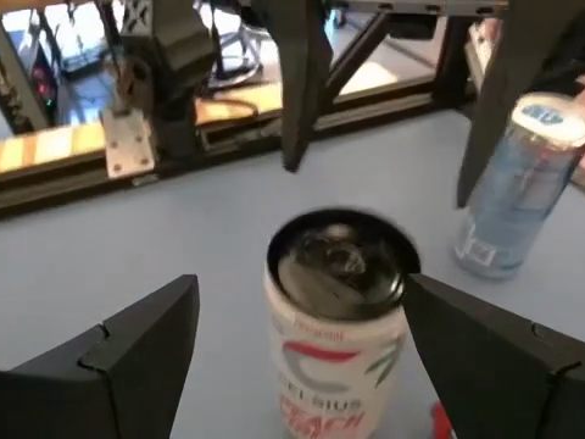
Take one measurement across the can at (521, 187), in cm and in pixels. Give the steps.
Real span: about 14.2 cm
Edges: (479, 274), (565, 97)
Span in pixels = sqrt((565 - 479)^2 + (274 - 97)^2) = 197 px
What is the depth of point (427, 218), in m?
0.406
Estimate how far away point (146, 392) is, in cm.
7.3
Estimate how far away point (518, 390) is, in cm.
6.4
